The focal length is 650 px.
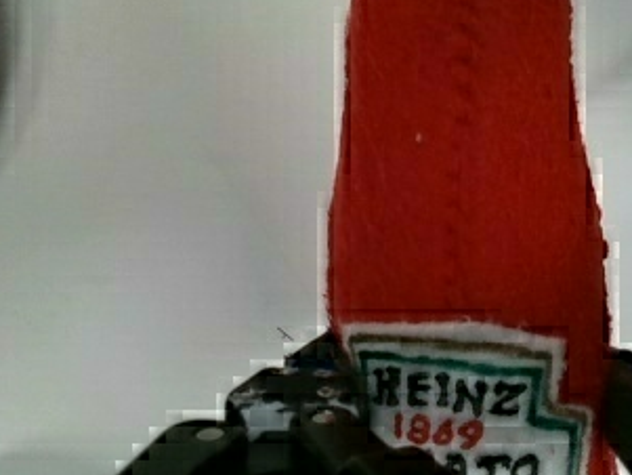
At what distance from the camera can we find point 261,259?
1.029 feet

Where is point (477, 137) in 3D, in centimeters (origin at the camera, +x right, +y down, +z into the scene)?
(3.5, -2.2, 14.1)

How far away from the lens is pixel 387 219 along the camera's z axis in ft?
0.46

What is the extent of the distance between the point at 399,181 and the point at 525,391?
5.2 centimetres

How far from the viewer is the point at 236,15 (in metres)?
0.33

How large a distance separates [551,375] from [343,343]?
0.04m

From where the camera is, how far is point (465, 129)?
141 millimetres

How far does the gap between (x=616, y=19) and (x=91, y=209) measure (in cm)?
27.9

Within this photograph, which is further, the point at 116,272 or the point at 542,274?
the point at 116,272

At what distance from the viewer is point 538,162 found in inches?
5.56

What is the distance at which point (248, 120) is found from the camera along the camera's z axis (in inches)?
12.60

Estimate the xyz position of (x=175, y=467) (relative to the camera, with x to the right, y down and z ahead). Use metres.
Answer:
(-0.020, 0.033, 0.095)

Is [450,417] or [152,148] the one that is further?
[152,148]

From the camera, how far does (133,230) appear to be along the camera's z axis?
1.042ft

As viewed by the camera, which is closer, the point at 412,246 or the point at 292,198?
the point at 412,246

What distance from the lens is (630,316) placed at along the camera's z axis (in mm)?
300

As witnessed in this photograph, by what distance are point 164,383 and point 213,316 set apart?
38 millimetres

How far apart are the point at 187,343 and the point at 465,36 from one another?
0.698 ft

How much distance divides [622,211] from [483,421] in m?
0.21

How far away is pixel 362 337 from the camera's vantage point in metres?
0.14

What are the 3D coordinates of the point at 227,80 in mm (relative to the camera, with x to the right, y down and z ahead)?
(-44, -78, 323)
